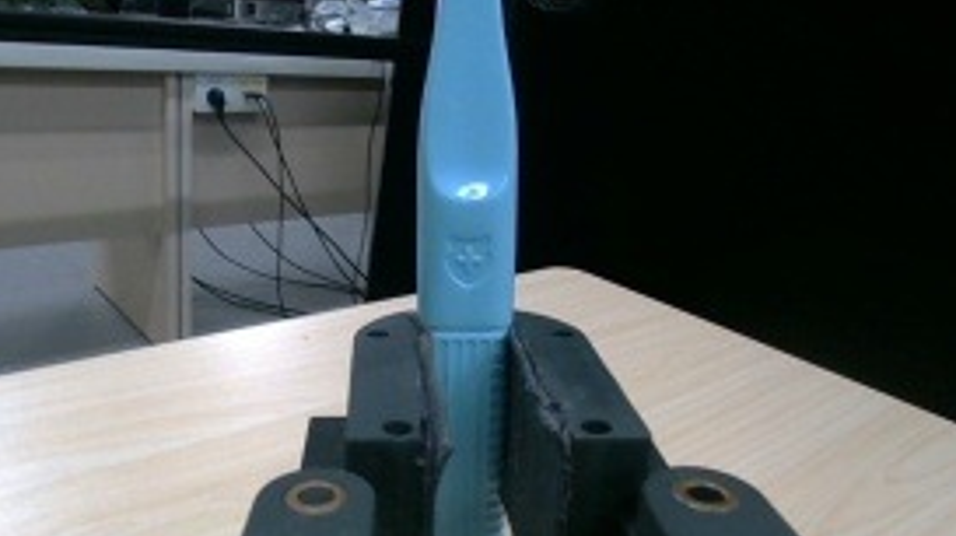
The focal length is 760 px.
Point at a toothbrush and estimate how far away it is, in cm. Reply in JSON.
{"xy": [467, 127], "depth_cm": 8.8}
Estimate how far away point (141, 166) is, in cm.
147.6
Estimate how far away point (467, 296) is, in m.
0.093
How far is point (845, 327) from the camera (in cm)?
101.6
